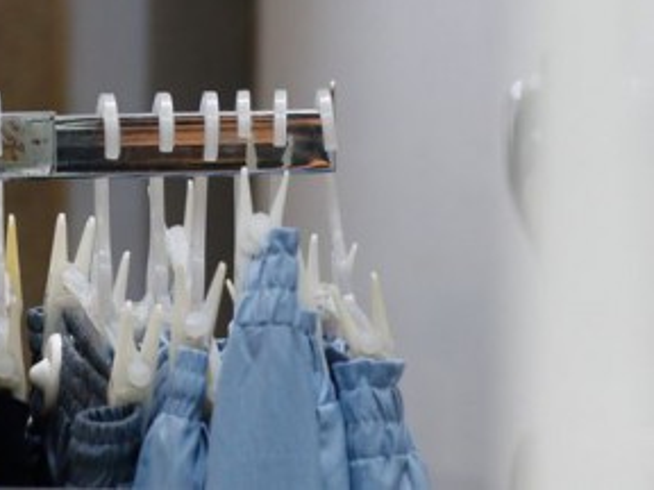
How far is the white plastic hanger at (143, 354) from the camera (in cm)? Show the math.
Opposite edges: (145, 299), (130, 404)
Real size ≈ 5.5 cm
Size in the image = √((145 − 130)² + (404 − 299)²) = 106 px
Focal length ≈ 9050 px
Distance = focal length × real size / size in the image = 9050 × 5.5 / 106 = 469.6 cm
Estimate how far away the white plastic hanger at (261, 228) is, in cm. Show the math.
Opposite edges: (242, 170), (237, 289)
Real size ≈ 6.1 cm
Size in the image = √((242 − 237)² + (289 − 170)²) = 119 px
Distance = focal length × real size / size in the image = 9050 × 6.1 / 119 = 463.9 cm
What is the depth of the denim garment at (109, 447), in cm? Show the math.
Opposite edges: (63, 447), (141, 447)
Real size ≈ 4.0 cm
Size in the image = 141 − 63 = 78 px
Distance = focal length × real size / size in the image = 9050 × 4.0 / 78 = 464.1 cm
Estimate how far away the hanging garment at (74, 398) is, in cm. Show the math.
Opposite edges: (67, 308), (85, 489)
Real size ≈ 9.5 cm
Size in the image = √((85 − 67)² + (489 − 308)²) = 182 px
Distance = focal length × real size / size in the image = 9050 × 9.5 / 182 = 472.4 cm
